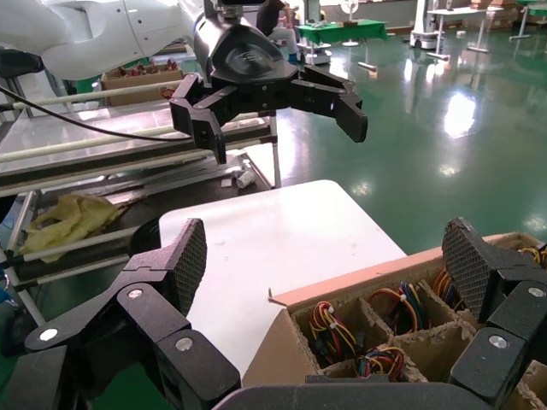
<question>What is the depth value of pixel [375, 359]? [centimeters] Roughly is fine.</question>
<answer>About 36 cm.</answer>
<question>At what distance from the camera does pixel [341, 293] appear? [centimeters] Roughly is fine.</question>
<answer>About 45 cm.</answer>
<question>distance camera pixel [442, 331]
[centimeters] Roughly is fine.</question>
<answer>Roughly 41 cm.</answer>
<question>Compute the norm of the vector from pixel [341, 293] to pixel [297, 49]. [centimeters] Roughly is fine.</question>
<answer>Somewhere around 569 cm.</answer>
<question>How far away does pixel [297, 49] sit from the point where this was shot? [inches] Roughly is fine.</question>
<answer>Its depth is about 220 in.</answer>
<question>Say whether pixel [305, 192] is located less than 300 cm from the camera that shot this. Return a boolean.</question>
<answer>true</answer>
